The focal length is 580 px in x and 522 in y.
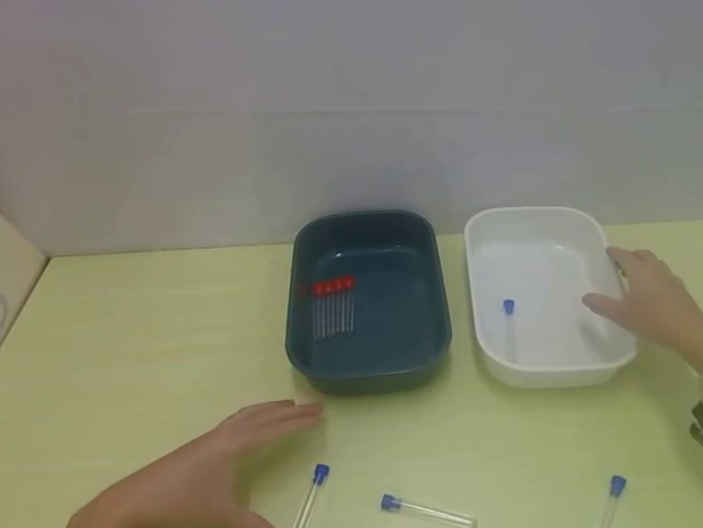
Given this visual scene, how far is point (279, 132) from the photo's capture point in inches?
25.08

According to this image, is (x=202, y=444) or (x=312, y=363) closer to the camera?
(x=202, y=444)

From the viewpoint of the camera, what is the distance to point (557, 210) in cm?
66.3

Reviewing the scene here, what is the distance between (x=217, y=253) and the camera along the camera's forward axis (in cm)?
76.0

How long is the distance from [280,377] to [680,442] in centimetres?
39.2

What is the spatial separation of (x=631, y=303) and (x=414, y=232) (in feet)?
0.86

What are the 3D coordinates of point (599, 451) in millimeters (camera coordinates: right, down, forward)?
(229, 191, 532)

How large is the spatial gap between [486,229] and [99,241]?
47.6 cm

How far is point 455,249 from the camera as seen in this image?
2.112ft

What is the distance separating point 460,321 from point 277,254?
0.843 feet

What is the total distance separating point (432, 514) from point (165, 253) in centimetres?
47.0

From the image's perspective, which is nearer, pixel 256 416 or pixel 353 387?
pixel 256 416

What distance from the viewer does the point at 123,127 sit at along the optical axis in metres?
0.65

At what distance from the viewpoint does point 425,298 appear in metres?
0.67

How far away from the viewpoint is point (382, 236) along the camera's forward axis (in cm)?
69.9

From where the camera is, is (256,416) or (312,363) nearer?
(256,416)

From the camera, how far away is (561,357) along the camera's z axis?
59.6cm

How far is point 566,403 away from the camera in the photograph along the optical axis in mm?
574

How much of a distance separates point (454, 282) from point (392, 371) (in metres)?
0.12

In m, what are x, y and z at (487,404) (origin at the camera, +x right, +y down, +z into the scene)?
(0.136, 0.154, 0.584)

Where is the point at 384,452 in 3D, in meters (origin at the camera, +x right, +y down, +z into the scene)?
(0.032, 0.192, 0.563)
